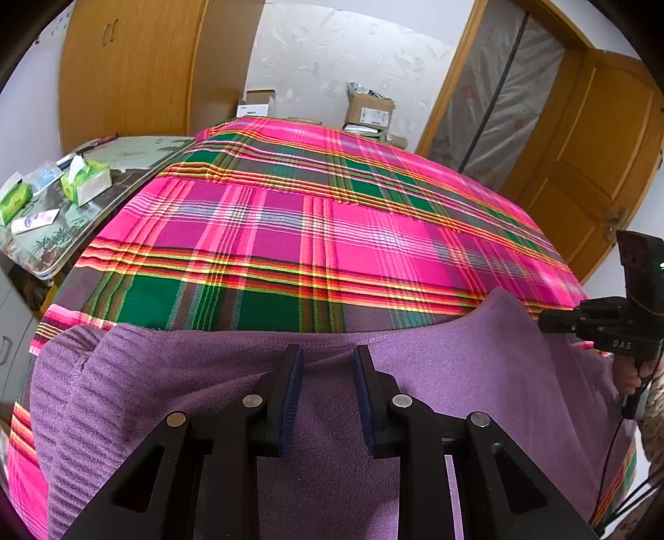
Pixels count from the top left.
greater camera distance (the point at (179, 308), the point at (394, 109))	The point at (394, 109)
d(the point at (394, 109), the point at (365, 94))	18.5 cm
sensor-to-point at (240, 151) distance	27.8 cm
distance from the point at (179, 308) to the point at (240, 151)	23.5 cm
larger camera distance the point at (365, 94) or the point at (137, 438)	The point at (365, 94)
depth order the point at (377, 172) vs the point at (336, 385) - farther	The point at (377, 172)
